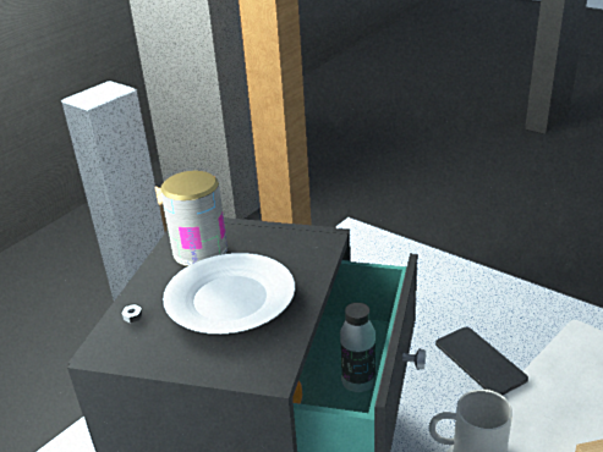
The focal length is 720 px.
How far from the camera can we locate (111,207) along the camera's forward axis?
200.3 cm

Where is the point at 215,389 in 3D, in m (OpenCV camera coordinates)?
(-0.091, 0.175, 0.768)

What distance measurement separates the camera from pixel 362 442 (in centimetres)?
79.1

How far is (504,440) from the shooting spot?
3.184 ft

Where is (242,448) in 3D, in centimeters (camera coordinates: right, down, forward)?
(-6.6, 25.3, 81.1)

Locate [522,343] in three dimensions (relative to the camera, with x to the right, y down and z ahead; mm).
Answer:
(381, 203, 1219)

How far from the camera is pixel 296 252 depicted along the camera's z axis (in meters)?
0.977

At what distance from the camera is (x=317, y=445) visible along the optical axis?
31.97 inches

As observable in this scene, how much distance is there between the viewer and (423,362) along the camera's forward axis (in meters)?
0.882

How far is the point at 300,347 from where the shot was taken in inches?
32.07

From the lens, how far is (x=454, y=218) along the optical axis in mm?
2835

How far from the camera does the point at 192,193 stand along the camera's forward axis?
90.6 centimetres
